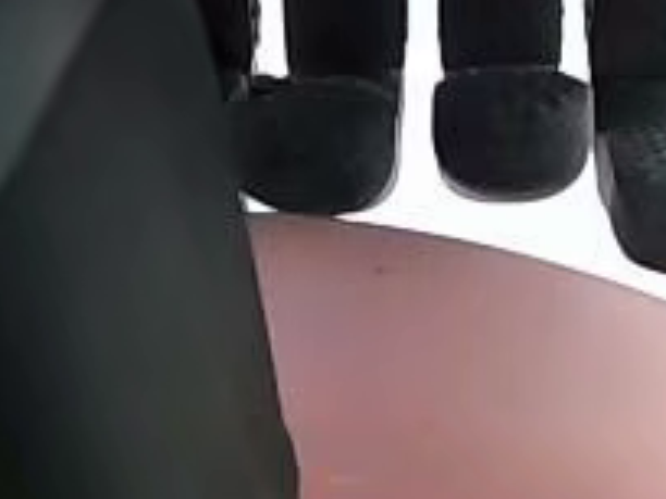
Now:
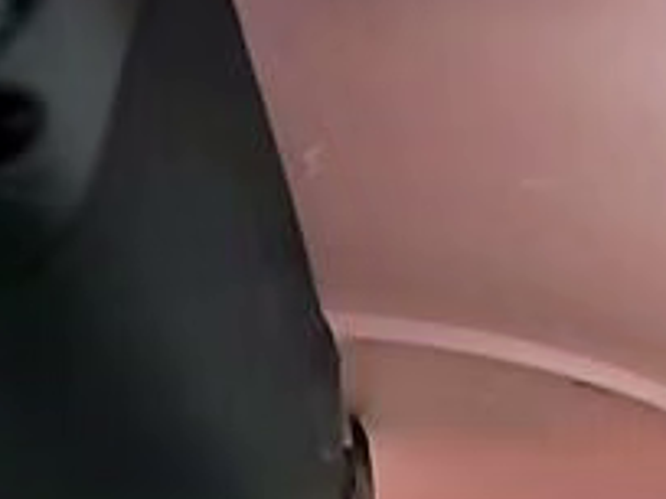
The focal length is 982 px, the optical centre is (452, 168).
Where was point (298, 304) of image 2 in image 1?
on the gripper
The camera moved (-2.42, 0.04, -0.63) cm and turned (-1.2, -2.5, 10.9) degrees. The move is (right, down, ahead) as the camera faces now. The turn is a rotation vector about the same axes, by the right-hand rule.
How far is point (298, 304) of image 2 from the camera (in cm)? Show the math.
Match in image 1: it moves with the camera, so can't triangulate
Depth: about 7.1 cm
